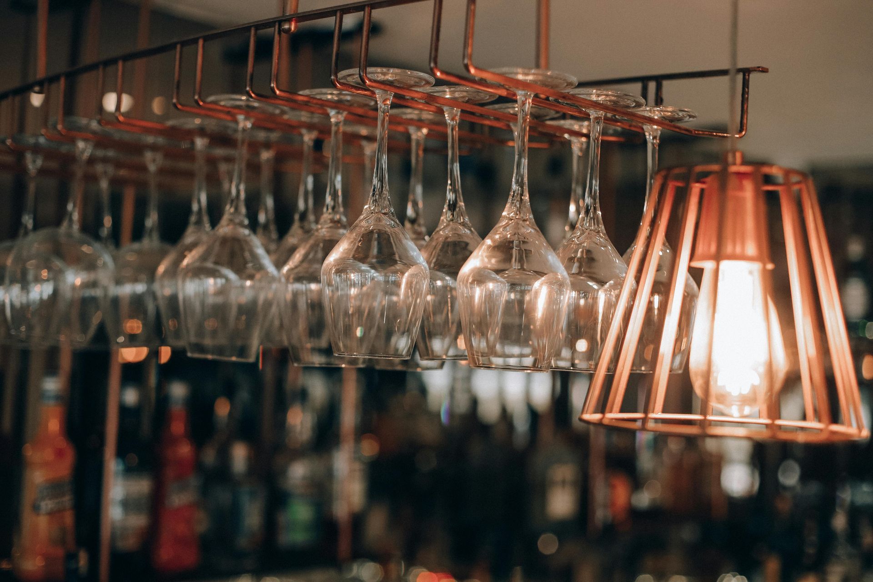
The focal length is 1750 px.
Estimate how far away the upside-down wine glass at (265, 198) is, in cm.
170.3
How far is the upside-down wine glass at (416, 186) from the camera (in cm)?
154.5
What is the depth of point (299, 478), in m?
3.046
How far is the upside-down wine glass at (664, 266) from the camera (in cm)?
137.7
